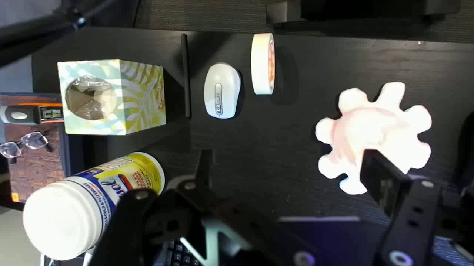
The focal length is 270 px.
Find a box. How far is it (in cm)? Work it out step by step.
Pixel: (112, 89)
Endpoints: (110, 59), (113, 134)
Size in pixels = √((113 − 110)² + (134 − 59)²) = 75 px
Real size ≈ 11.1 cm
Depth = focal length × real size / size in pixels = 270 × 11.1 / 75 = 40.0 cm
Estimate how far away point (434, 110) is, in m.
0.42
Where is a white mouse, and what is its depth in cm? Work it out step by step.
Pixel: (223, 78)
Endpoints: (217, 117), (226, 63)
Size in pixels = √((226 − 217)² + (117 − 63)²) = 55 px
Real size ≈ 9.7 cm
Depth = focal length × real size / size in pixels = 270 × 9.7 / 55 = 47.6 cm
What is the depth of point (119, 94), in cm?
39.9
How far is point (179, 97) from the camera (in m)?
0.52
